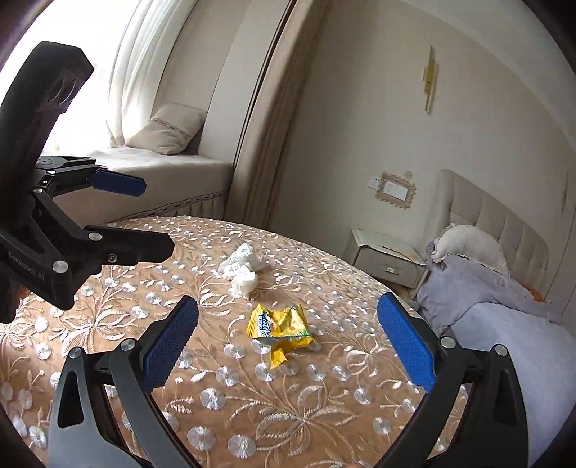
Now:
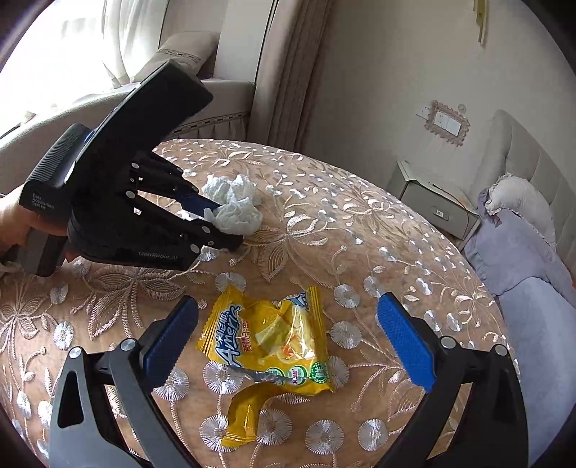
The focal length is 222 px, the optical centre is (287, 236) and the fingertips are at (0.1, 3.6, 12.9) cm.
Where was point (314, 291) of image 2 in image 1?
[299, 306]
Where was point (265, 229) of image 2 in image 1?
[263, 282]
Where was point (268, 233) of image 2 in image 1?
[266, 285]
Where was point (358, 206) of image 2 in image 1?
[317, 269]
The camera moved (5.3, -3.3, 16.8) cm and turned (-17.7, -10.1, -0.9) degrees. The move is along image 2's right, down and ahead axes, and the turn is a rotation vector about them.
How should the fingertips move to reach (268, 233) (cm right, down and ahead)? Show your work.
Match in image 1: (266, 285)
Lens distortion: small
Without the rotation = (266, 285) rotated by (17.7, 10.1, 0.9) degrees = (305, 215)
Parallax in x = 305 − 268 = 37 px
Pixels from centre = 305 − 287 = 18 px
Depth = (focal length × move right − pixels from centre × move ahead) / parallax = (222 × 5.3 − 18 × 16.8) / 37 = (1176.6 − 302.4) / 37 = 874.2 / 37 = 23.6 cm
Right of the camera = (x − centre x) × depth / focal length = (268 − 287) × 23.6 / 222 = -2.0 cm
Down from the camera = (y − centre y) × depth / focal length = (233 − 236) × 23.6 / 222 = -0.3 cm
Offset = (right, down, depth) − fingertips = (-2.0, -0.3, 23.6) − (0.1, 3.6, 12.9) = (-2.1, -3.9, 10.7) cm
Is that point where the fingertips would close? no
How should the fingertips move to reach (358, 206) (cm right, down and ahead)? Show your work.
Match in image 1: (317, 269)
Lens distortion: small
Without the rotation = (317, 269) rotated by (17.7, 10.1, 0.9) degrees = (359, 200)
Parallax in y = 200 − 206 = -6 px, too small to triangulate
Depth ≈ 31.3 cm
Right of the camera ≈ 10.4 cm
Down from the camera ≈ -4.3 cm
Offset = (right, down, depth) − fingertips = (10.4, -4.3, 31.3) − (0.1, 3.6, 12.9) = (10.3, -7.9, 18.4) cm
Is that point where the fingertips would close? no
